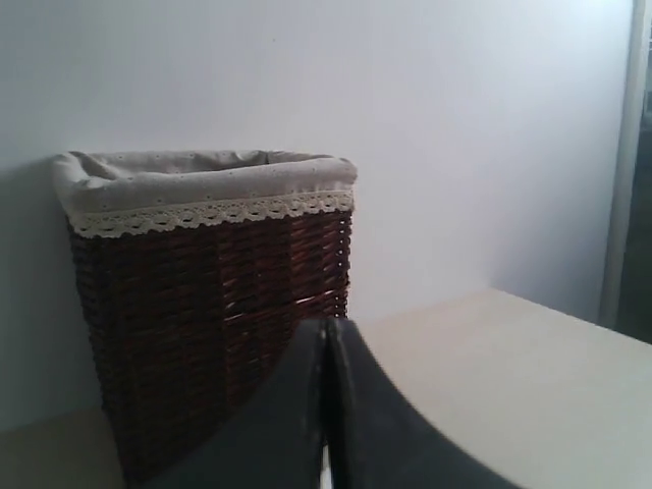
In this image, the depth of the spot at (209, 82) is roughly 0.72 meters.
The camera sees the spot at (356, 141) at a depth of 0.88 meters.
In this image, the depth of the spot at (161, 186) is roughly 0.47 meters.
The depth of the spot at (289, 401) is 0.08 meters.
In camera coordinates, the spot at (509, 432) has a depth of 0.67 meters.
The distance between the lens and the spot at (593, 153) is 1.30 meters.
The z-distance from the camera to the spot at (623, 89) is 1.31 meters.
